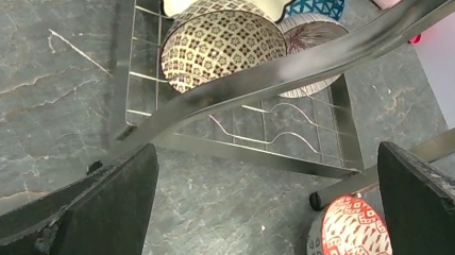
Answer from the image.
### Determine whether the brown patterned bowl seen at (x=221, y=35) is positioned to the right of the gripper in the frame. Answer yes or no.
No.

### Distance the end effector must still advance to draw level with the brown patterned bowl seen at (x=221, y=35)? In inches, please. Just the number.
8.0

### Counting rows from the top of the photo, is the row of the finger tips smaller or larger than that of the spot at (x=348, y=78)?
Larger.

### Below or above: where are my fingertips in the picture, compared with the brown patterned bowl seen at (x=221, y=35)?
Below.

